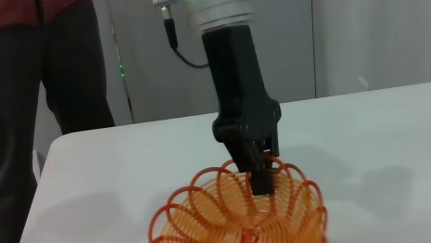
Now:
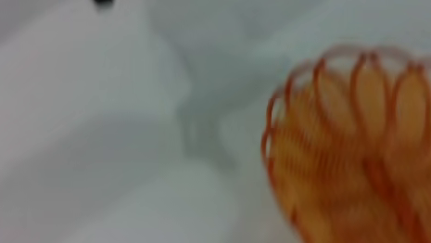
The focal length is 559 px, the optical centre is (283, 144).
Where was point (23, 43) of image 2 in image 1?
[106, 229]
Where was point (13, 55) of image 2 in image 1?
[96, 239]
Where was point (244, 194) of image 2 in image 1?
out of view
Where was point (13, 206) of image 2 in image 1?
out of view
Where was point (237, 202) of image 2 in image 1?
out of view
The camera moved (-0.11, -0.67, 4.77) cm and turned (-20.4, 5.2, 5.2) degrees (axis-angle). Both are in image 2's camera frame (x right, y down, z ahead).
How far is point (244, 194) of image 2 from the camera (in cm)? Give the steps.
Same point in image 1: out of view, so can't triangulate
Estimated depth ≈ 36.6 cm
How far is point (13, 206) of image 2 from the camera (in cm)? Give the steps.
Same point in image 1: out of view, so can't triangulate
Estimated depth ≈ 36.8 cm
